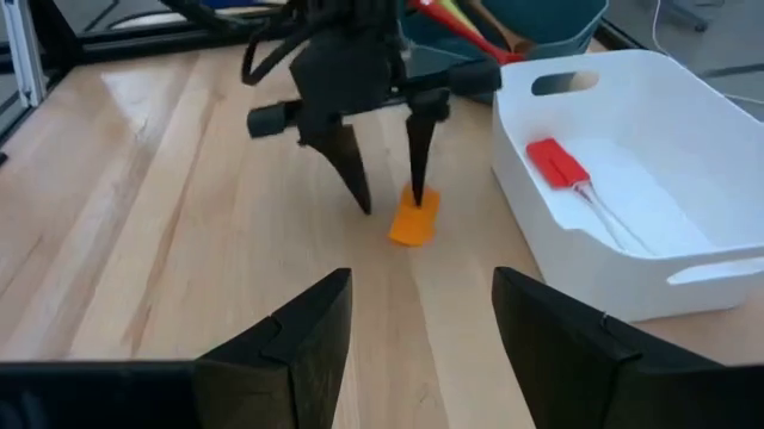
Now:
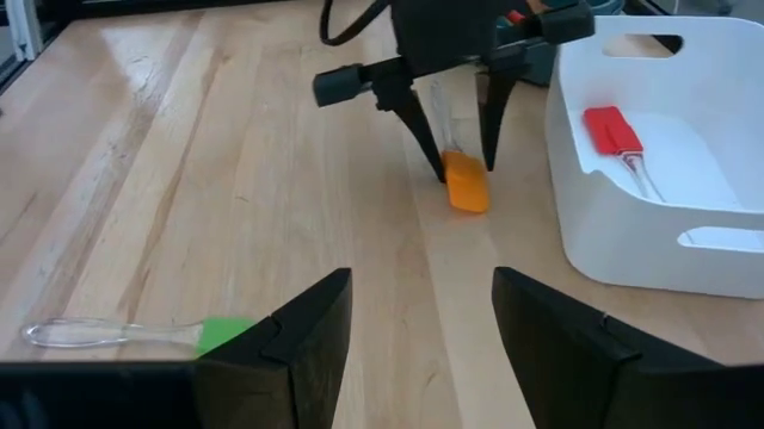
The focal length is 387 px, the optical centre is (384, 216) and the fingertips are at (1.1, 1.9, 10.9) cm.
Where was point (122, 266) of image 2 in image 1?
[126, 301]
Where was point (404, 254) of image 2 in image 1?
[394, 279]
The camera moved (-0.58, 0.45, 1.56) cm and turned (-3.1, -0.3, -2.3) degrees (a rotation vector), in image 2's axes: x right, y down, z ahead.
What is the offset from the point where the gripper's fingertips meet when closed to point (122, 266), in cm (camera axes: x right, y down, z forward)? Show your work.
Match in image 1: (126, 301)
Lens distortion: small
Without the rotation = (126, 301) rotated by (3.1, 0.3, 2.3) degrees = (129, 269)
Shift in x = 129 - 122 = 7 px, too small to triangulate
Depth by eye ~ 26.3 cm
Right of the camera ~ -18.1 cm
Down from the camera ~ 3.4 cm
From the fingertips = (right, down, depth) - fingertips = (-18.1, 3.4, 26.3) - (1.1, 1.9, 10.9) = (-19.2, 1.5, 15.4) cm
If I closed now, would that point be between the fingertips? no
